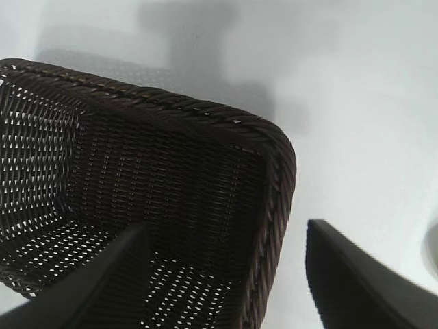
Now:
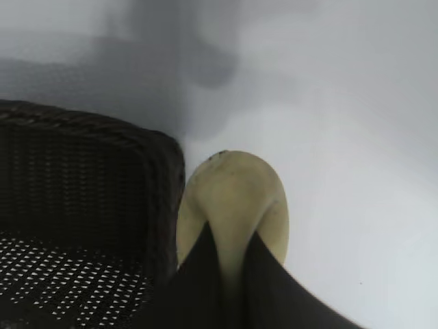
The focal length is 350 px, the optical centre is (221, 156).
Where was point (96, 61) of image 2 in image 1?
[204, 69]
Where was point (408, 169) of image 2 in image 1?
out of view
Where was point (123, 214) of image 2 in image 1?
[206, 219]
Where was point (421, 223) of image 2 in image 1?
out of view
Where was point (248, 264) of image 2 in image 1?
on the gripper
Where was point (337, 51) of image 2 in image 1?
out of view
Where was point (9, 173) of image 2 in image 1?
[99, 166]
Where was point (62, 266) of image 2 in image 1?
hidden
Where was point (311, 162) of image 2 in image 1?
[415, 187]
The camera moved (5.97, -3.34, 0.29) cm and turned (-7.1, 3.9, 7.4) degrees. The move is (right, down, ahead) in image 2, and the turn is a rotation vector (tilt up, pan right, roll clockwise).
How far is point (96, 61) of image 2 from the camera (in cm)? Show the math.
Same point in image 1: (204, 69)
Lens distortion: small
Corrected for the turn = (204, 69) rotated by (7.1, -3.9, -7.4) degrees = (164, 25)
Disparity in x = 164 - 96 = 68 px
Pixels from centre = 164 - 221 = -57 px
Depth = (focal length × move right - pixels from centre × move ahead) / disparity = (350 × 5.97 - (-57) × 0.29) / 68 = (2089.5 - (-16.53)) / 68 = 2106.03 / 68 = 31.0 cm
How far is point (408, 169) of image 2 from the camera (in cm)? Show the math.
Same point in image 1: out of view, so can't triangulate
Estimated depth ≈ 26.6 cm
